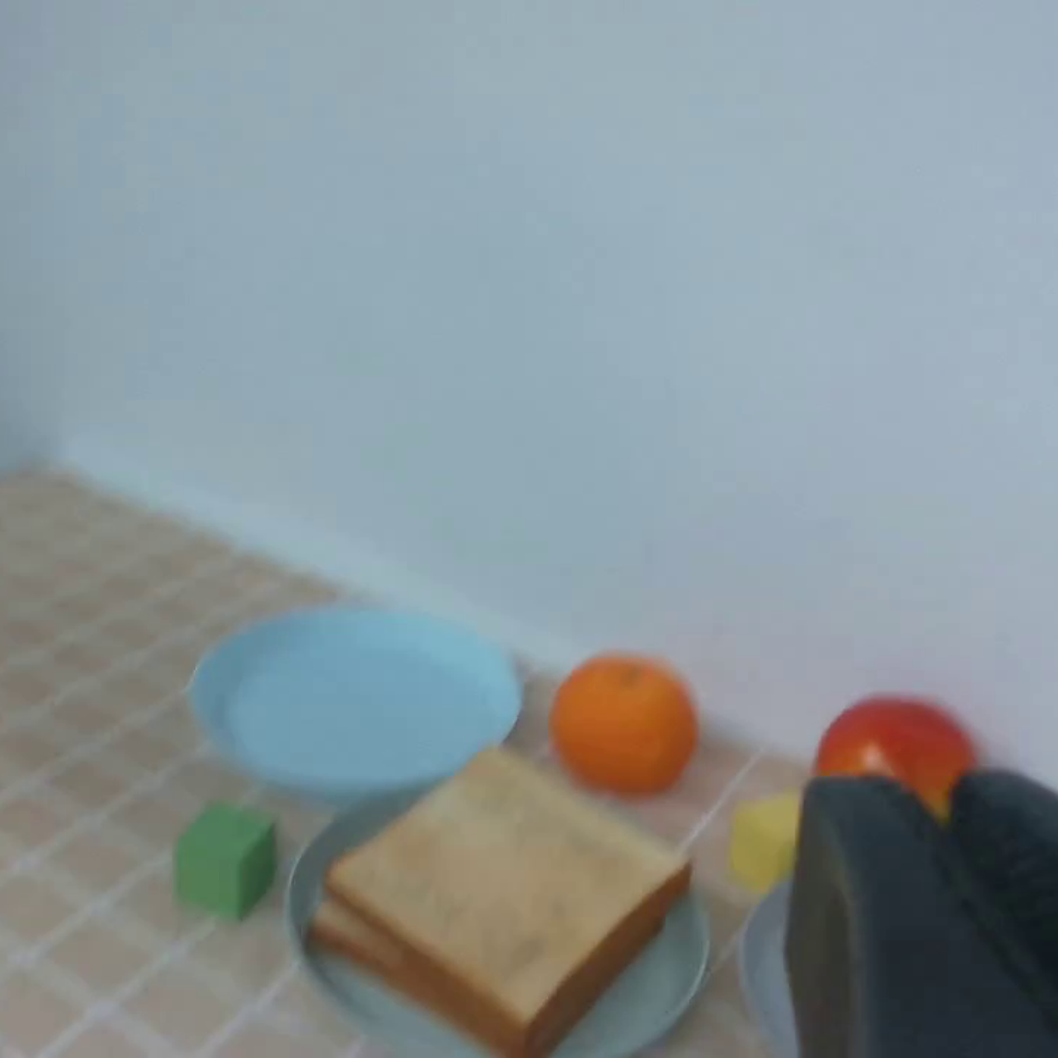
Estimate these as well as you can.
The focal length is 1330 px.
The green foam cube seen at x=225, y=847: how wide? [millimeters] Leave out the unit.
48

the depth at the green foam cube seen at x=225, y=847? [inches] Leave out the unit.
23.8

